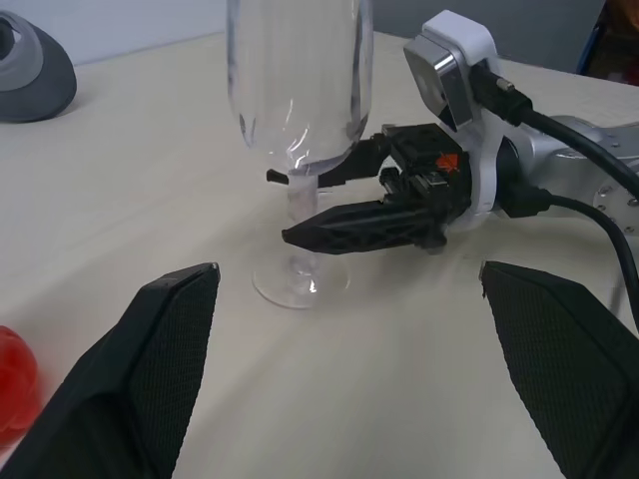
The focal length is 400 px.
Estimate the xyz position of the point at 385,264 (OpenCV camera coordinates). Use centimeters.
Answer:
(4.7, 1.8, 28.4)

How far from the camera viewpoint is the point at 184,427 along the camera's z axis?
77mm

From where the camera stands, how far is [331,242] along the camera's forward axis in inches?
8.56

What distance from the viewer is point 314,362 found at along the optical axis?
0.226m

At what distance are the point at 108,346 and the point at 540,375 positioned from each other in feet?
0.262

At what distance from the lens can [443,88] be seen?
187 millimetres

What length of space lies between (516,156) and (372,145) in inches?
3.47

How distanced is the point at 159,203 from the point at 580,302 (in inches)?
12.85

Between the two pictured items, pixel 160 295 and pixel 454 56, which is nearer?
pixel 160 295

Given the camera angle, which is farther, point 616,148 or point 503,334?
point 616,148

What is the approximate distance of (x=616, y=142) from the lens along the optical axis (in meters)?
0.224

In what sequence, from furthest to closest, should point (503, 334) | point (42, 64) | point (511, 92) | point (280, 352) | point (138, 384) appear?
point (42, 64)
point (280, 352)
point (511, 92)
point (503, 334)
point (138, 384)

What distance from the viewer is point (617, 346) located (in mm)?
62

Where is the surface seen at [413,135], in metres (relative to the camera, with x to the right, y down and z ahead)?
(0.059, -0.067, 0.249)

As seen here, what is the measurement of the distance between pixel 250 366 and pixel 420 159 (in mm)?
154

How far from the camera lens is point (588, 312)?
0.070 meters

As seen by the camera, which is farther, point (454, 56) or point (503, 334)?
point (454, 56)

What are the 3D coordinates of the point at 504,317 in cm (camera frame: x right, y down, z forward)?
(4.3, 1.8, 9.2)

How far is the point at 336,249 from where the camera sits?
0.222 m

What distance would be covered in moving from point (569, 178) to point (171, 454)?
9.72 inches

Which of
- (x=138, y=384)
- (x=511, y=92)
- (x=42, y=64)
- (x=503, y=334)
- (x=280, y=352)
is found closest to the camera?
(x=138, y=384)

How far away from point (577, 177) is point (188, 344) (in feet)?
0.783

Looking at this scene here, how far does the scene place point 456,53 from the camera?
0.181m
